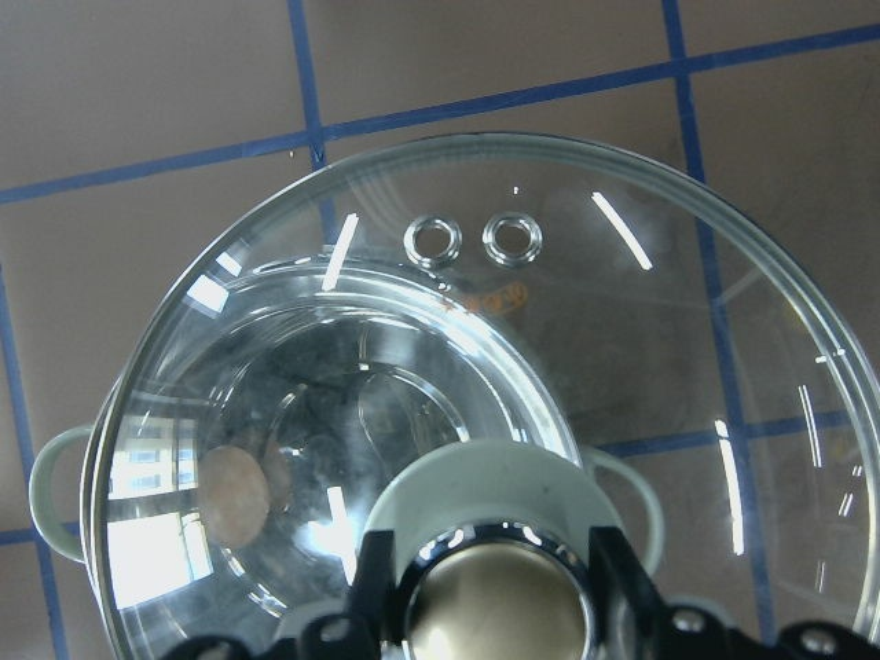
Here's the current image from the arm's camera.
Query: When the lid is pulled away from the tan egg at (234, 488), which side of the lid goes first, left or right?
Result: Right.
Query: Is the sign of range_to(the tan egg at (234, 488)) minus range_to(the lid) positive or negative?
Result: Negative.
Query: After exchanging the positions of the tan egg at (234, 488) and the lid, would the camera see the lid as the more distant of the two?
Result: No.
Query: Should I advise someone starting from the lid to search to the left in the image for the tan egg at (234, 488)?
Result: Yes.
